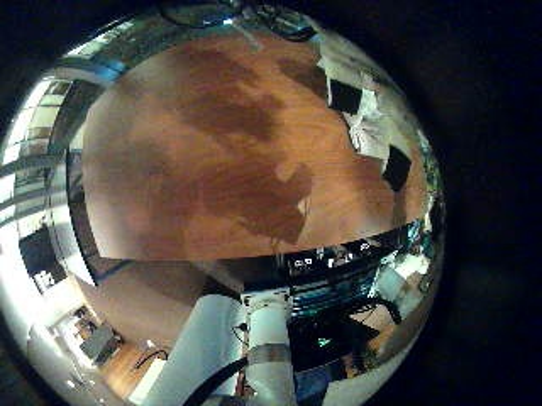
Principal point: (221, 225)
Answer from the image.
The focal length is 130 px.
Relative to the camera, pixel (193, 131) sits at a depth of 18.5 cm.
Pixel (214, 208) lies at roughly 21.3 cm from the camera.
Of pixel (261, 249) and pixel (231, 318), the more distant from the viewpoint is pixel (231, 318).
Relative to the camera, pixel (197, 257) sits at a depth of 24.4 cm.
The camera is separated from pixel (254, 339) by 20.6 cm.
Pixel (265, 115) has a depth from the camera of 15.7 cm.
